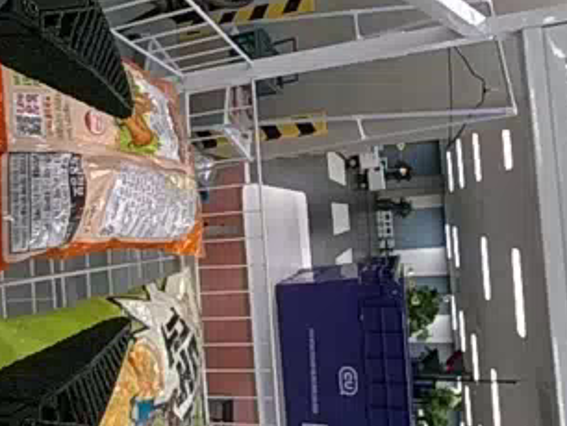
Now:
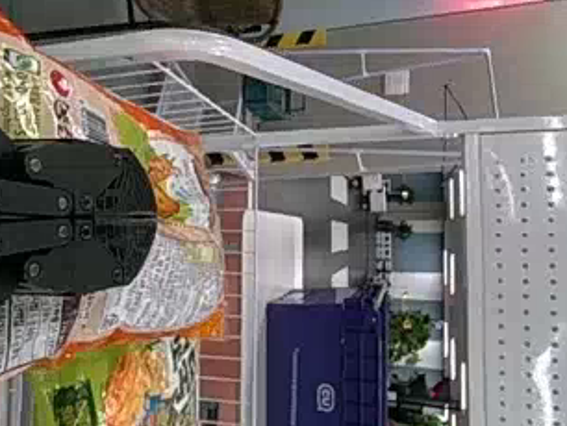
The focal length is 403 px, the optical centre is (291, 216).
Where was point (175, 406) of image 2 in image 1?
[175, 411]
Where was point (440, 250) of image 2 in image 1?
[441, 225]
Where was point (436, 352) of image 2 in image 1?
[445, 326]
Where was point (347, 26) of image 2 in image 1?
out of view
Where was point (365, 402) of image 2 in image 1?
[392, 381]
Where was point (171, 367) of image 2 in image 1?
[165, 362]
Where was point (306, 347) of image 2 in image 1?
[322, 328]
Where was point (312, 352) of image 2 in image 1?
[329, 333]
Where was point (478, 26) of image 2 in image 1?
out of view
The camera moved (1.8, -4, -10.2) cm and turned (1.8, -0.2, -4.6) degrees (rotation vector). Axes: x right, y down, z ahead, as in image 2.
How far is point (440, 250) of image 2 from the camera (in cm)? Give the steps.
Same point in image 1: (441, 225)
Lens distortion: small
Without the rotation = (441, 225) rotated by (-1.8, 0.2, 4.6) degrees = (441, 250)
Parallax in x = 441 − 440 = 1 px, too small to triangulate
Estimated depth ≈ 887.5 cm
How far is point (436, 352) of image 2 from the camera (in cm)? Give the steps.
Same point in image 1: (445, 326)
Lens distortion: small
Without the rotation = (445, 326) rotated by (-1.8, 0.2, 4.6) degrees = (438, 352)
Parallax in x = 438 − 436 = 2 px, too small to triangulate
Estimated depth ≈ 844.3 cm
